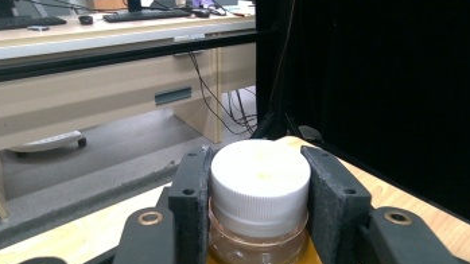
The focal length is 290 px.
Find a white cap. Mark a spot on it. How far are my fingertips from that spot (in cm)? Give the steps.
Where the fingertips would meet: pixel (250, 173), depth ≈ 11.4 cm
White cap: pixel (259, 169), depth ≈ 8.7 cm
Ahead = object depth - fingertip depth = 8.7 - 11.4 = -2.7 cm
Right of the fingertips ≈ 0.1 cm
Down from the fingertips ≈ -0.3 cm
Straight-line distance = sqrt(ahead^2 + right^2 + down^2) = sqrt((-2.7)^2 + 0.1^2 + (-0.3)^2) = 2.7 cm
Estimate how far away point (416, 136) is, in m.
1.250
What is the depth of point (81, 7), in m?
1.615
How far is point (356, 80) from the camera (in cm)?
140.0
